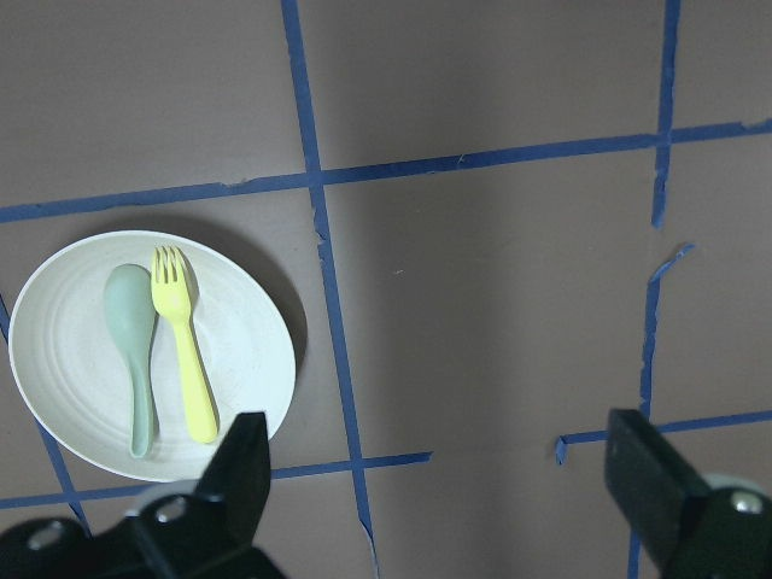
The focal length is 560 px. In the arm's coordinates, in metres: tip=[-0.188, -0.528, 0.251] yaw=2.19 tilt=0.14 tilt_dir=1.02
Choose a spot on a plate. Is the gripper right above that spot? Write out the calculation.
Plate: at (70, 374)
Where the gripper would land: (399, 226)
Gap right in the picture ≈ -0.250 m
Gap up in the picture ≈ -0.107 m
Picture right, in the arm's axes = (cos(yaw), sin(yaw)) = (cos(2.19), sin(2.19)) = (-0.580, 0.814)
Picture up, in the arm's axes = (-sin(yaw), cos(yaw)) = (-0.814, -0.580)
Move = gap right × picture right + gap up × picture up = -0.250 × (-0.580, 0.814) + (-0.107) × (-0.814, -0.580) = (0.232, -0.141) m
Goal = tip + move = (-0.188, -0.528) + (0.232, -0.141) = (0.044, -0.669) m
Length of the move = √(0.232² + (-0.141)²) = 0.271 m
Lined up (within 0.02 m)? 0.271 ≥ 0.02, so no
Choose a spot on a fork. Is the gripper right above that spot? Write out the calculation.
Fork: at (170, 290)
Where the gripper would land: (399, 226)
Gap right in the picture ≈ -0.158 m
Gap up in the picture ≈ -0.036 m
Picture right, in the arm's axes = (cos(yaw), sin(yaw)) = (cos(2.19), sin(2.19)) = (-0.580, 0.814)
Picture up, in the arm's axes = (-sin(yaw), cos(yaw)) = (-0.814, -0.580)
Move = gap right × picture right + gap up × picture up = -0.158 × (-0.580, 0.814) + (-0.036) × (-0.814, -0.580) = (0.121, -0.108) m
Goal = tip + move = (-0.188, -0.528) + (0.121, -0.108) = (-0.067, -0.636) m
Length of the move = √(0.121² + (-0.108)²) = 0.162 m
Lined up (within 0.02 m)? 0.162 ≥ 0.02, so no
